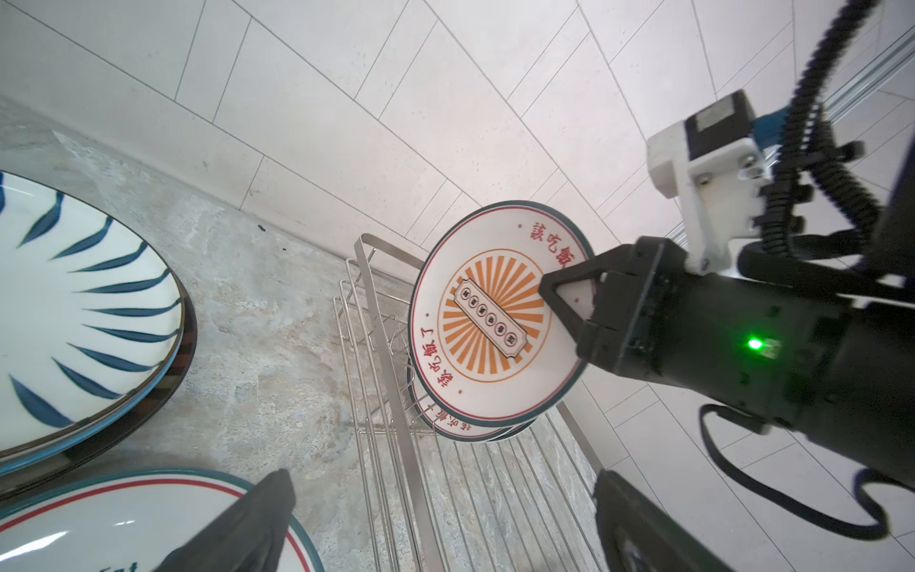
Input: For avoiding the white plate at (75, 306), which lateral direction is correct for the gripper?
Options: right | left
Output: right
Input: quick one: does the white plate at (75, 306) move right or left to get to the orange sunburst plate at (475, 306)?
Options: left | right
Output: right
